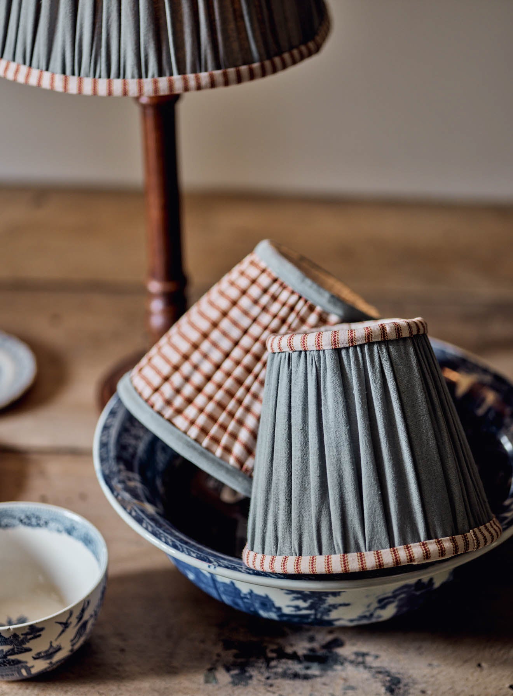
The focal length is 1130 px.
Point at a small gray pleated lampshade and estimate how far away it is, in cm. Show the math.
Position in the image: (362, 457)
Opposite edges: (343, 325), (376, 567)
Span in the image = √((376 − 343)² + (567 − 325)²) = 244 px
Actual span ≈ 12.6 cm
Depth = focal length × actual span ÷ span in the image = 1130 × 12.6 ÷ 244 = 58.4 cm
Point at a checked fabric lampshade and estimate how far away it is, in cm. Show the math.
Position in the image: (230, 357)
Opposite edges: (166, 441), (307, 261)
Span in the image = √((307 − 166)² + (441 − 261)²) = 229 px
Actual span ≈ 13.4 cm
Depth = focal length × actual span ÷ span in the image = 1130 × 13.4 ÷ 229 = 66.1 cm
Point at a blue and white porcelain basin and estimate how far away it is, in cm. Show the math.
Position in the image: (223, 532)
Opposite edges: (136, 529), (508, 487)
Span in the image = √((508 − 136)² + (529 − 487)²) = 374 px
Actual span ≈ 22.2 cm
Depth = focal length × actual span ÷ span in the image = 1130 × 22.2 ÷ 374 = 67.1 cm
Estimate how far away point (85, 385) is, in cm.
89.7
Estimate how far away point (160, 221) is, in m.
0.795
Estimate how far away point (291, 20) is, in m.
0.658
